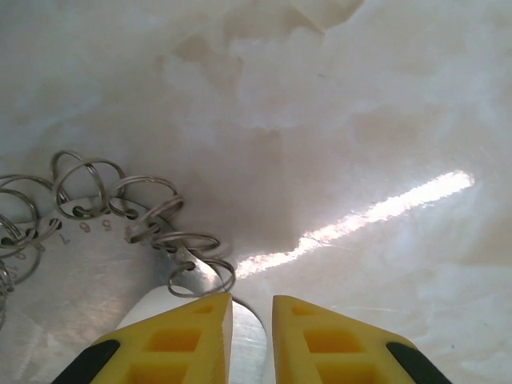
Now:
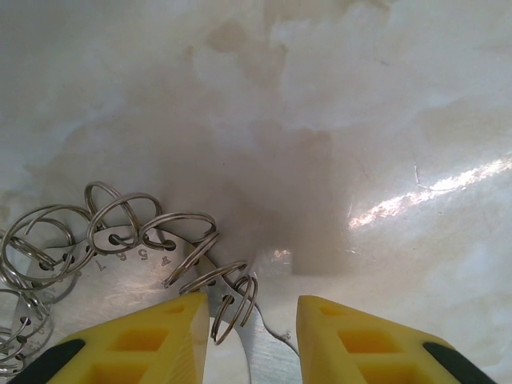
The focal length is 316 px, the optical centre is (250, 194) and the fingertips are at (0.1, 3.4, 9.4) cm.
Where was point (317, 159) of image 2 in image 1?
[269, 153]
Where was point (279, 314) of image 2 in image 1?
[241, 284]
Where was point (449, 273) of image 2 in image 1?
[381, 254]
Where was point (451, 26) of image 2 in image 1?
[371, 49]
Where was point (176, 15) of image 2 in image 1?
[149, 29]
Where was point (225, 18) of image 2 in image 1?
[191, 33]
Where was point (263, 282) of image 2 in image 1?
[225, 254]
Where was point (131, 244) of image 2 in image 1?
[94, 213]
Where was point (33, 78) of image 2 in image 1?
[13, 74]
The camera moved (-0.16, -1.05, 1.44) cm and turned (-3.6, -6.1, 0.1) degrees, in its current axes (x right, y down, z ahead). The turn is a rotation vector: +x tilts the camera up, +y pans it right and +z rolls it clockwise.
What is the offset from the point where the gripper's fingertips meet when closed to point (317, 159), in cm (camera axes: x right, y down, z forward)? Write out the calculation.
Same point in image 1: (269, 153)
Lens distortion: small
Without the rotation = (269, 153) rotated by (3.6, 6.1, -0.1) degrees = (303, 132)
Parallax in y = 132 - 159 = -27 px
Pixels from centre = 132 - 194 = -62 px
Depth = (focal length · move down - pixels from centre · move ahead) / parallax = (316 · (-1.05) - (-62) · 1.44) / (-27) = (-331.8 - (-89.28)) / (-27) = -242.52 / (-27) = 9.0 cm
Right of the camera = (x - centre x) · depth / focal length = (317 - 250) · 9.0 / 316 = 1.9 cm
Down from the camera = (y - centre y) · depth / focal length = (159 - 194) · 9.0 / 316 = -1.0 cm
From the fingertips = (right, down, depth) - fingertips = (1.9, -1.0, 9.0) - (0.1, 3.4, 9.4) = (1.8, -4.4, -0.4) cm
Between the fingers? no
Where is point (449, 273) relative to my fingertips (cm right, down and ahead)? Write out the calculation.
Same point in image 1: (381, 254)
Lens distortion: small
Without the rotation = (381, 254) rotated by (3.6, 6.1, -0.1) degrees = (421, 236)
Parallax in y = 236 - 273 = -37 px
Pixels from centre = 236 - 194 = 42 px
Depth = (focal length · move down - pixels from centre · move ahead) / parallax = (316 · (-1.05) - 42 · 1.44) / (-37) = (-331.8 - 60.48) / (-37) = -392.28 / (-37) = 10.6 cm
Right of the camera = (x - centre x) · depth / focal length = (449 - 250) · 10.6 / 316 = 6.7 cm
Down from the camera = (y - centre y) · depth / focal length = (273 - 194) · 10.6 / 316 = 2.6 cm
From the fingertips = (right, down, depth) - fingertips = (6.7, 2.6, 10.6) - (0.1, 3.4, 9.4) = (6.6, -0.8, 1.2) cm
Between the fingers? no
